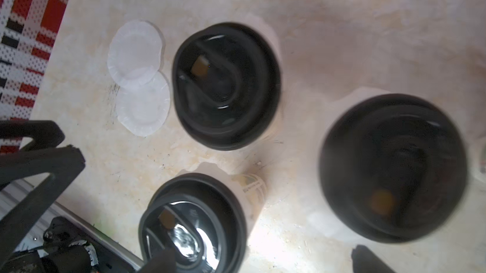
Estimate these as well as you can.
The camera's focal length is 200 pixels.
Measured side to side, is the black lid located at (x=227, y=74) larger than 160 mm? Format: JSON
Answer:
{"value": false}
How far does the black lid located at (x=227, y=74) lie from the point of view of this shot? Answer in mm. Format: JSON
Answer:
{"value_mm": 141}
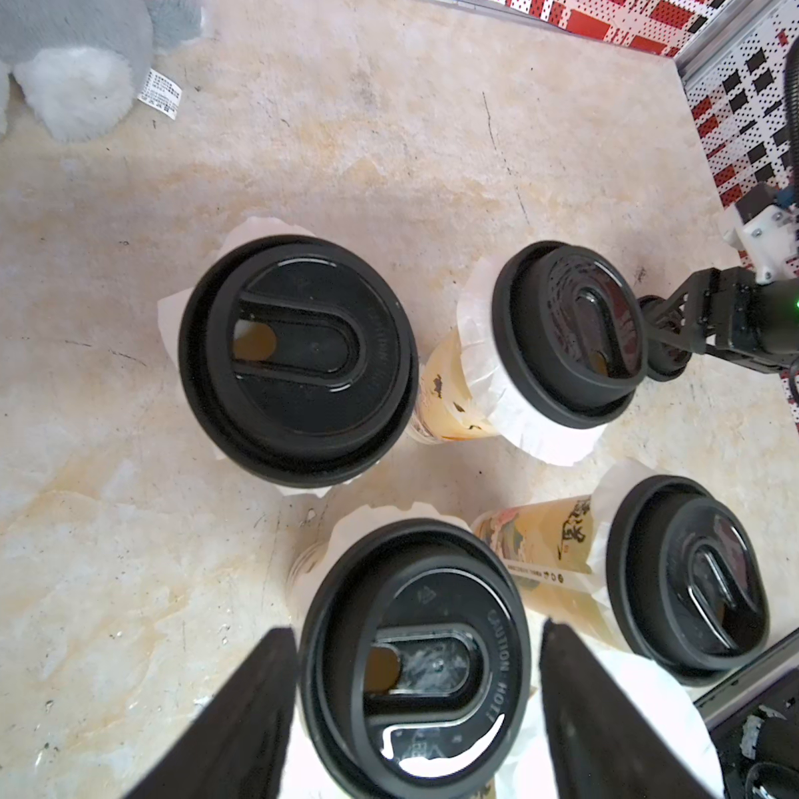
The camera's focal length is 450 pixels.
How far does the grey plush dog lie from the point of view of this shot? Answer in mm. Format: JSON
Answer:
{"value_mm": 273}
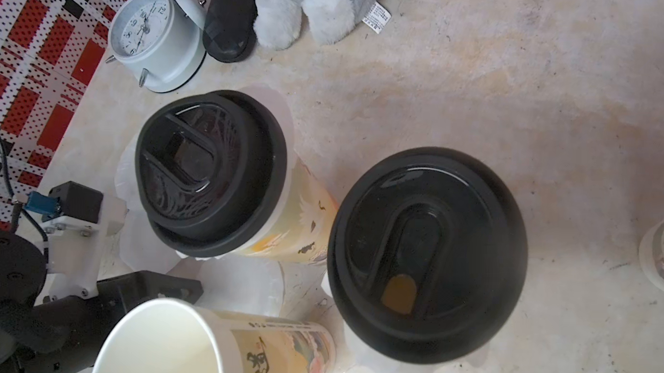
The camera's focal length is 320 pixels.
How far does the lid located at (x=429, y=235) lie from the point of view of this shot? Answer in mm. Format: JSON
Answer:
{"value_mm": 133}
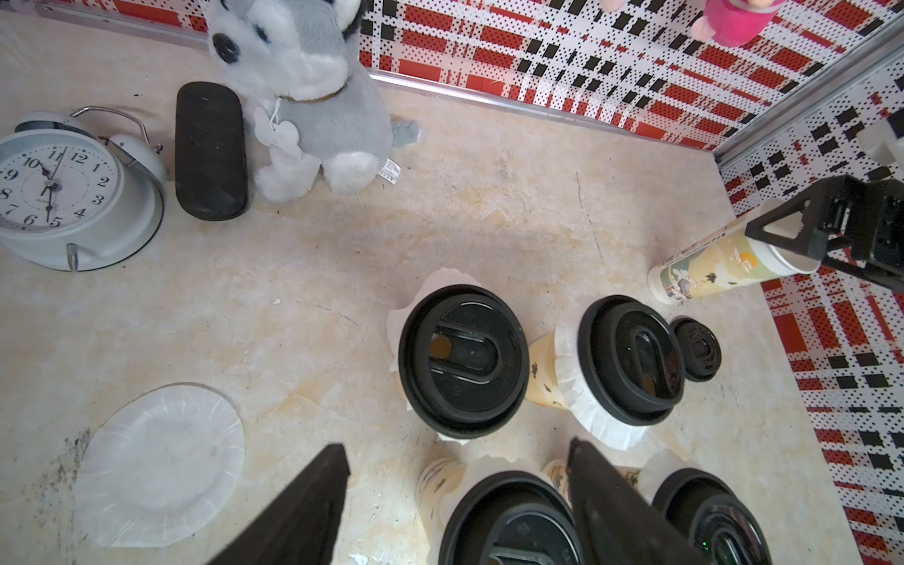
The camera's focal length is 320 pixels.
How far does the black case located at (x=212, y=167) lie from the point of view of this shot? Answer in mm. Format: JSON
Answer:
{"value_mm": 333}
